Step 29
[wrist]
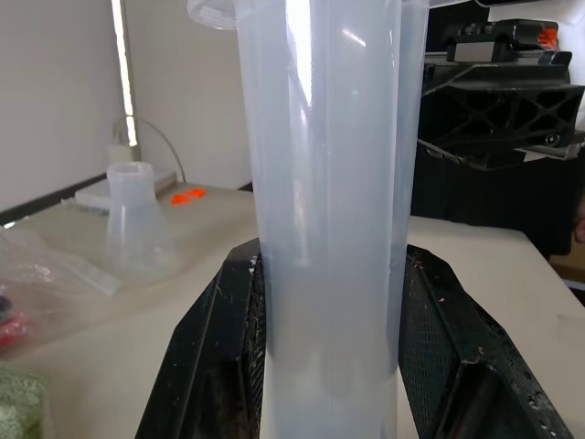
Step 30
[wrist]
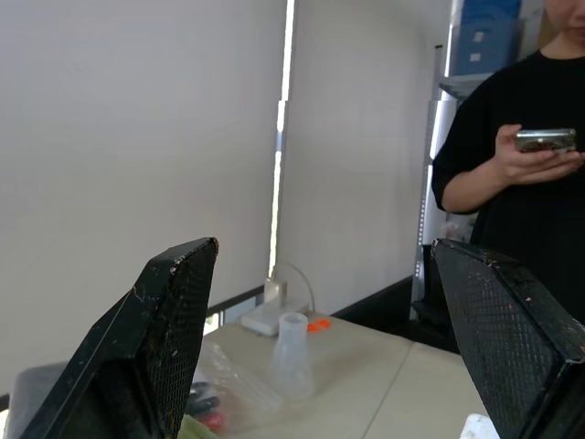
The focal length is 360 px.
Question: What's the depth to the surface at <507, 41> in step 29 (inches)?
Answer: 4.9 in

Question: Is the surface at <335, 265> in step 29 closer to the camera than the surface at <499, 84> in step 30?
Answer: yep

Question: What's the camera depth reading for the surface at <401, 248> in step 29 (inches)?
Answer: 3.1 in

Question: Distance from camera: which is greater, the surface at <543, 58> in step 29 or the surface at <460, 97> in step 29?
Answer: the surface at <543, 58> in step 29

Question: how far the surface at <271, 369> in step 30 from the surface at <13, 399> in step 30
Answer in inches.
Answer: 13.8 in

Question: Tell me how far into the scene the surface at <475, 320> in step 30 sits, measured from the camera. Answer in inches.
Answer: 3.2 in

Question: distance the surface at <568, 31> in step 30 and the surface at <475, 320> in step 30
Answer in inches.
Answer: 39.0 in

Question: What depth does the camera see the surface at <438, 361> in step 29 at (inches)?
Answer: 2.5 in

